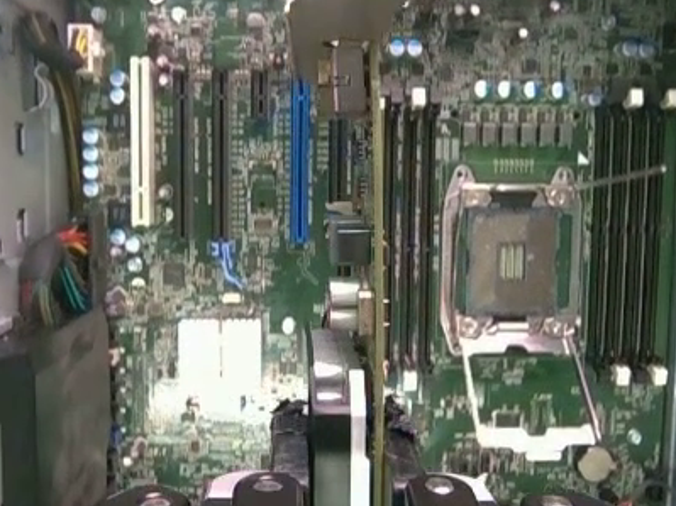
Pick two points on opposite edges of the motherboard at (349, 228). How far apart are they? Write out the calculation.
True span: about 30.5 cm
Opposite edges: (107, 223), (670, 236)
Apparent span = sqrt((670 - 107)^2 + (236 - 223)^2) = 563 px
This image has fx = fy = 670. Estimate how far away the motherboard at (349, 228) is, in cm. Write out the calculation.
Depth = focal length * true span / apparent span = 670 * 30.5 / 563 = 36.3 cm
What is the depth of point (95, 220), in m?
0.340
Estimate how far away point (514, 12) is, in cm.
35.4
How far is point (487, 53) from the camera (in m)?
0.355
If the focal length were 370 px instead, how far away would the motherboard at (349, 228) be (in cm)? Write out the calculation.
Depth = focal length * true span / apparent span = 370 * 30.5 / 563 = 20.0 cm
